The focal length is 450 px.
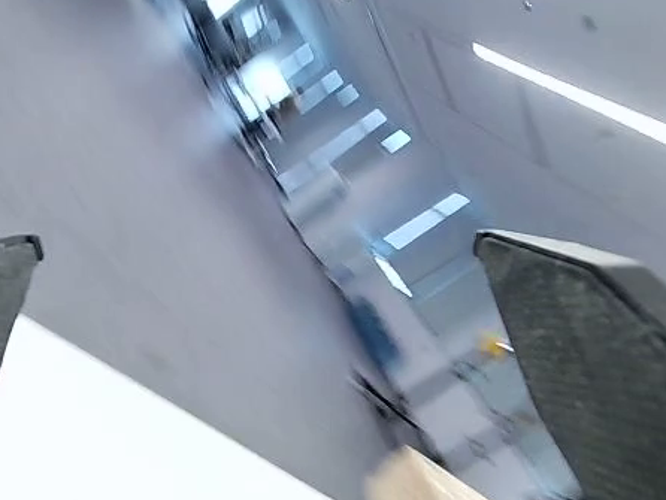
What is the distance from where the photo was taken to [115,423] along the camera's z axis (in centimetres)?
35.7

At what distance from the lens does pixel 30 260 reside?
8.9cm

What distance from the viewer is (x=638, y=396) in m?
0.060

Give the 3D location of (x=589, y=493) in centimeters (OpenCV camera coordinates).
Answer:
(3.7, 3.5, 7.0)

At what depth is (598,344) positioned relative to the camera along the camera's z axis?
0.067 m

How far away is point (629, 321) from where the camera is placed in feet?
0.200

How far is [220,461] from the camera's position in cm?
45.0

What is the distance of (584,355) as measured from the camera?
0.069 metres

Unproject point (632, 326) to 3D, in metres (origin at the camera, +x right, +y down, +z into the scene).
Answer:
(0.037, 0.009, 0.060)

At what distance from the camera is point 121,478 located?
331 mm

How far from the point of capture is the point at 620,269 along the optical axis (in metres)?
0.068
